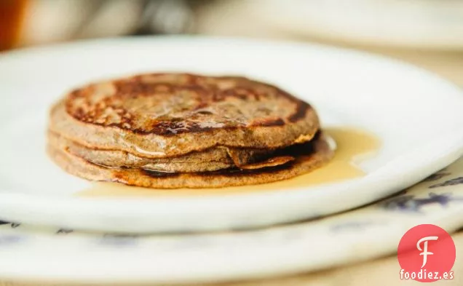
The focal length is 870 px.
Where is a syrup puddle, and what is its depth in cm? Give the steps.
Pixel: (327, 173)
Edges: (78, 195), (377, 149)
Size in the image = sqrt((377 - 78)**2 + (195 - 149)**2) = 303 px
Actual size ~ 11.9 cm
Depth = focal length * actual size / size in the image = 870 * 11.9 / 303 = 34.2 cm
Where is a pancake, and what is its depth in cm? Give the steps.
Pixel: (203, 180)
Edges: (61, 167), (332, 156)
Size in the image = sqrt((332 - 61)**2 + (167 - 156)**2) = 271 px
Actual size ~ 10.2 cm
Depth = focal length * actual size / size in the image = 870 * 10.2 / 271 = 32.7 cm
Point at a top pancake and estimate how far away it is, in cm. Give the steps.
Pixel: (183, 115)
Edges: (52, 115), (316, 115)
Size in the image = 316 - 52 = 264 px
Actual size ~ 10.6 cm
Depth = focal length * actual size / size in the image = 870 * 10.6 / 264 = 34.9 cm
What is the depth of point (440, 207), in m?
0.276
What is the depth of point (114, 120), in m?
0.341
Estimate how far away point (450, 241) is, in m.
0.271
